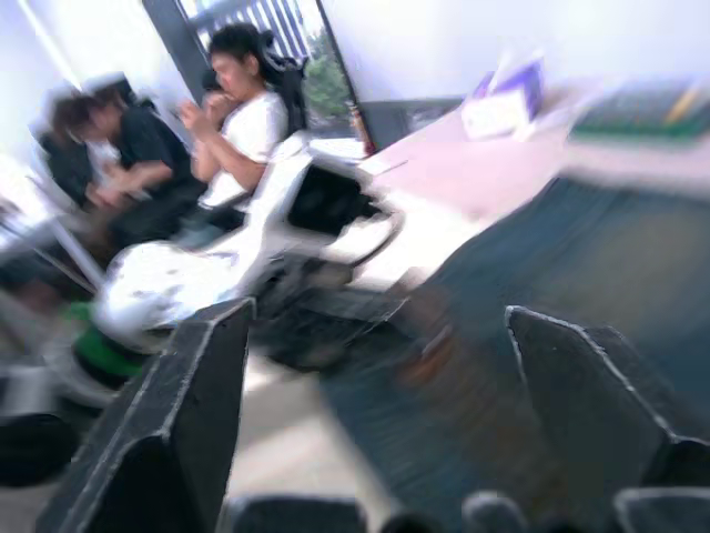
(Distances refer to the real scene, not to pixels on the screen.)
Between the point at [160, 399] and the point at [669, 414], the distance is 7 centimeters.
Seen from the camera, the point at [610, 197] lies at a depth of 43 centimeters.
The estimated depth of the point at [342, 480] from the camera is 28 centimeters.
Measured in 3D, the distance from the point at [337, 422] to the point at [610, 197] is 34 centimeters.
Seen from the camera, the point at [480, 234] lies at a depth of 45 centimeters.
How much farther the point at [337, 422] is than the point at [669, 414] from the camera: 26 centimeters.
As for the point at [377, 429] and the point at [160, 399], the farther away is the point at [377, 429].
